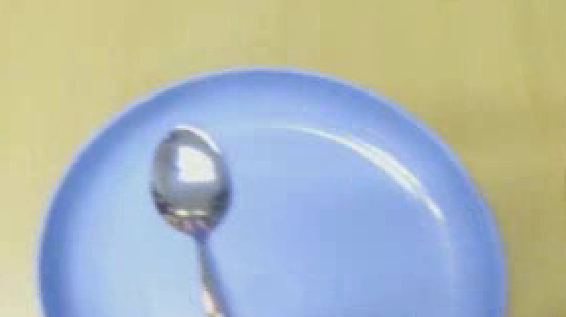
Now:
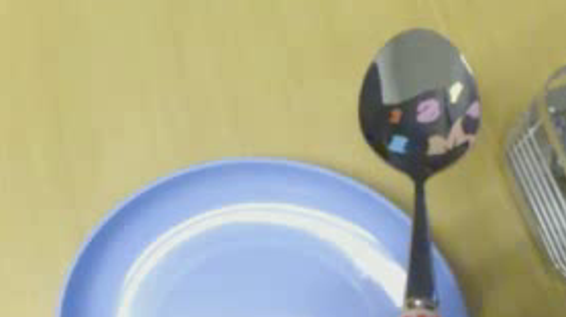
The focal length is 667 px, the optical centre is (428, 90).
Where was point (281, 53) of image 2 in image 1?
[385, 10]
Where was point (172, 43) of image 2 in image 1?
out of view
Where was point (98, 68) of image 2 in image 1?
out of view
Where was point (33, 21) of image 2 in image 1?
out of view
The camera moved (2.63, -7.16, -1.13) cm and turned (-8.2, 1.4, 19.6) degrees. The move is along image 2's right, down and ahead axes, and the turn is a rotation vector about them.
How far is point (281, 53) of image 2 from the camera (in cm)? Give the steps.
Same point in image 1: (385, 10)
Lens distortion: too large to triangulate
Estimated depth ~ 39.7 cm
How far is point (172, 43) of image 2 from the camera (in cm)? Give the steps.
Same point in image 1: out of view, so can't triangulate
Estimated depth ~ 38.9 cm
